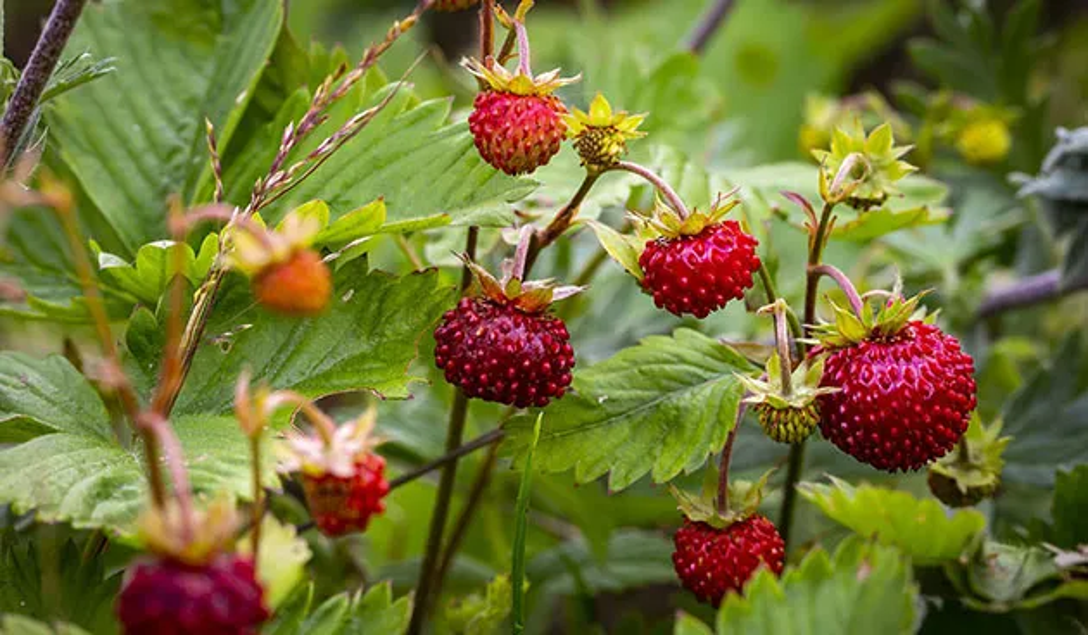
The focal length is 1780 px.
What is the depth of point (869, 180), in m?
0.174
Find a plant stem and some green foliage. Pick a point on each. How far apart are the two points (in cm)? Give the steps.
Plant stem: at (810, 318), depth: about 17.4 cm
Green foliage: at (325, 344), depth: about 16.9 cm
Offset across the image: about 4.7 cm
Depth offset = 17.4 - 16.9 = 0.5 cm
Total distance = sqrt(offset across the image^2 + depth offset^2) = sqrt(4.7^2 + 0.5^2) = 4.7 cm
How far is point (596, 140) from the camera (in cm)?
16.2
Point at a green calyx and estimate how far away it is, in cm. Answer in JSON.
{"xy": [518, 289], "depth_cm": 16.1}
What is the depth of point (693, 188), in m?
0.193
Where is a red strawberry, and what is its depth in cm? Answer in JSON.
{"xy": [897, 392], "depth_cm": 15.6}
